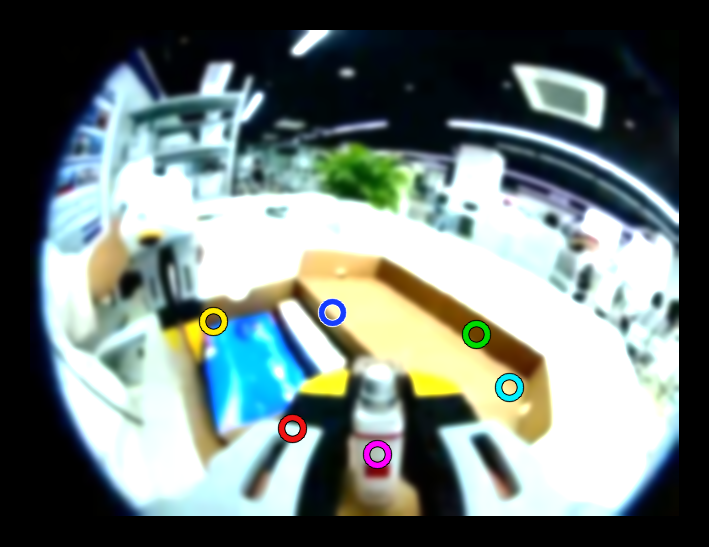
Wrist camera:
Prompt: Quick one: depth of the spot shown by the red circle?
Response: 57 millimeters

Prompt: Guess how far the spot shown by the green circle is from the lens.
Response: 248 millimeters

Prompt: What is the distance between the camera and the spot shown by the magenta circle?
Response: 80 millimeters

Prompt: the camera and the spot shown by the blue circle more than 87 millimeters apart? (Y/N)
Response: Y

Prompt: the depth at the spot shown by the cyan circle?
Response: 173 millimeters

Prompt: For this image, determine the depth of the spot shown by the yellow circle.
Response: 194 millimeters

